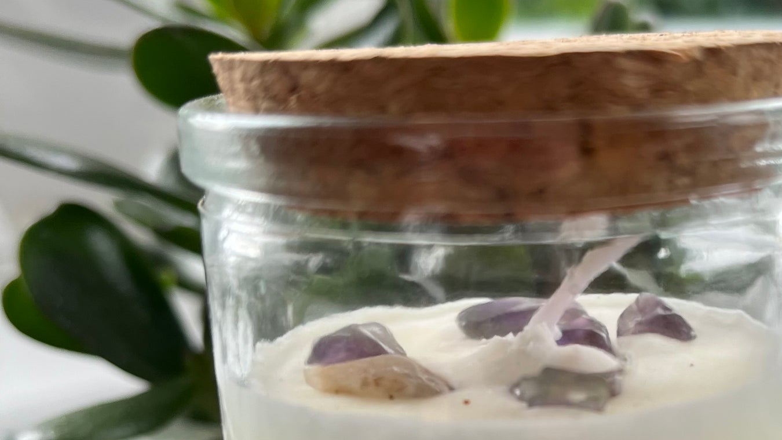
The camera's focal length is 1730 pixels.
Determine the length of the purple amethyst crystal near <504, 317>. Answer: Roughly 14 millimetres.
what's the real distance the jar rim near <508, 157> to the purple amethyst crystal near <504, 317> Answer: Somewhere around 23 millimetres.
